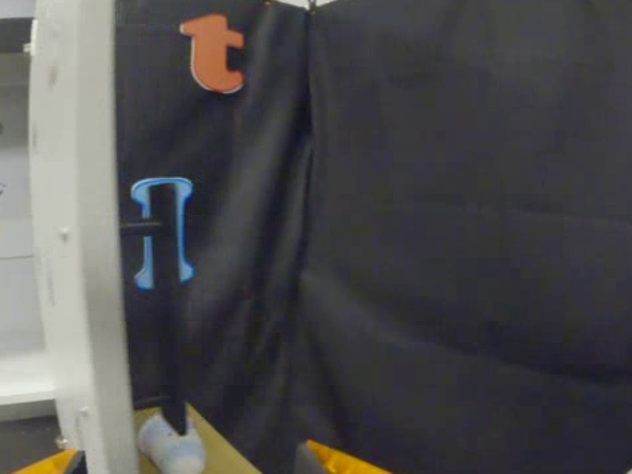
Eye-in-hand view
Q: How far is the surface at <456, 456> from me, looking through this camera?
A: 93.8 cm
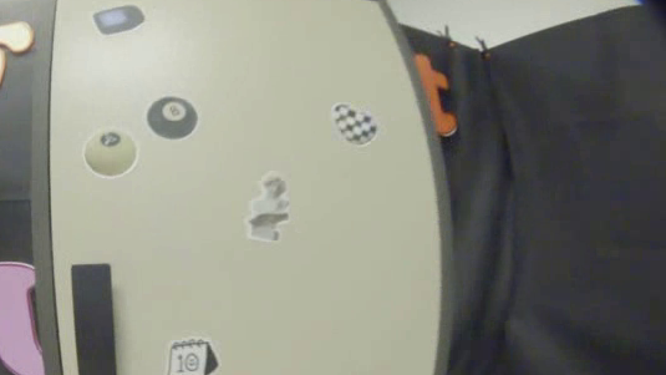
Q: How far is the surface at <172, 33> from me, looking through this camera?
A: 35.4 cm
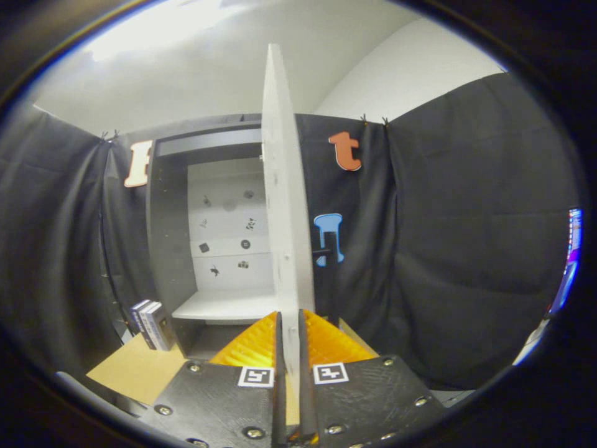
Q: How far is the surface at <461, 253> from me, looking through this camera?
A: 72.0 cm
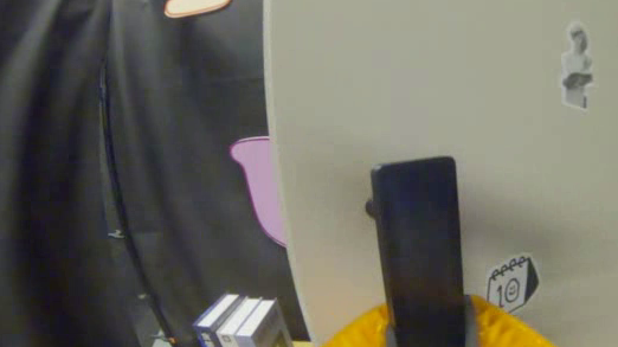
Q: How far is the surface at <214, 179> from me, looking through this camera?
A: 89.5 cm
